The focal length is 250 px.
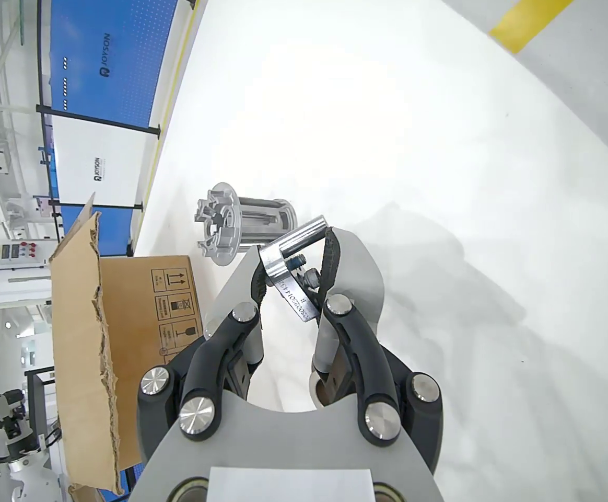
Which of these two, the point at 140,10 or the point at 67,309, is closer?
the point at 67,309

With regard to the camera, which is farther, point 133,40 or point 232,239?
point 133,40

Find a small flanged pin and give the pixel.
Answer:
[302, 237]

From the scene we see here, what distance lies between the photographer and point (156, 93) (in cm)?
247.6

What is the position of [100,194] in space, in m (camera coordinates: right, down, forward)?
(-2.801, -0.770, 3.279)

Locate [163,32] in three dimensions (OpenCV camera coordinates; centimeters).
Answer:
(-125.7, -194.2, 203.5)

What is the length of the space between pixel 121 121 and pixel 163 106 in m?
0.479

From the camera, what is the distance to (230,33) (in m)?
0.256

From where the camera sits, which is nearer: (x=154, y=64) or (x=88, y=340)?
(x=88, y=340)

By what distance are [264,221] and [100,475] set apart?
229 millimetres

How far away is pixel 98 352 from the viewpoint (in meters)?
0.196

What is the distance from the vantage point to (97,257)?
8.23 inches

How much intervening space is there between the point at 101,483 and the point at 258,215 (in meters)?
0.234

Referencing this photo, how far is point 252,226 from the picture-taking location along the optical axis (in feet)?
0.548

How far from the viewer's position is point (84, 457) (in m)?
0.191

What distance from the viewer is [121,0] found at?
173.1 cm

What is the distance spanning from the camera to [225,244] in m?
0.156

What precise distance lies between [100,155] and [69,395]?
3640 mm
